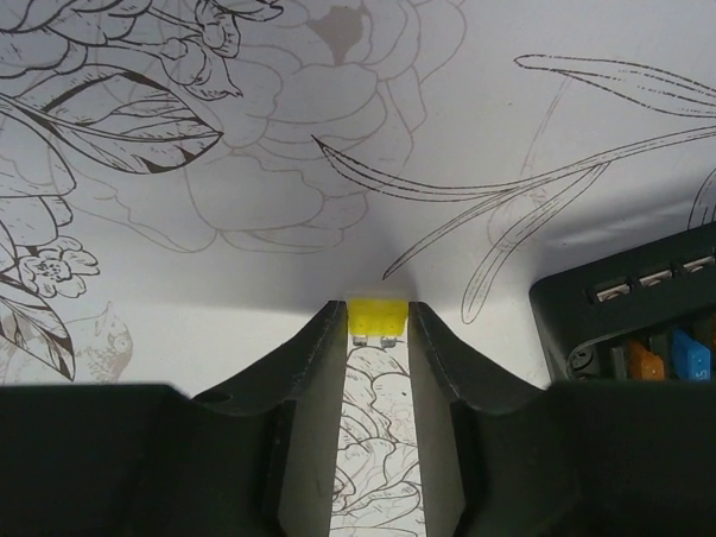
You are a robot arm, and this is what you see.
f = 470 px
which way to nudge the arm for the small orange fuse seen at (x=645, y=365), left or right
right
Fingertips to the yellow fuse seen at (x=373, y=317): how far? (in cm)
0.5
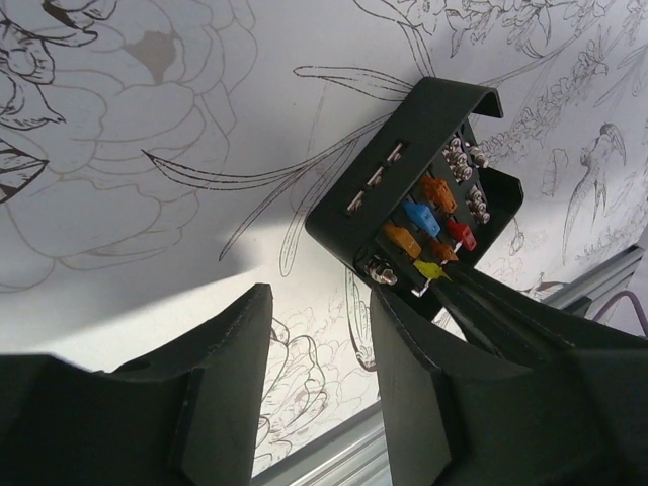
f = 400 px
which way to nudge the arm for the fuse box seen at (x=419, y=201), left or right
right
Fingertips to the small orange fuse seen at (x=437, y=191): how far? (in cm)
6.5
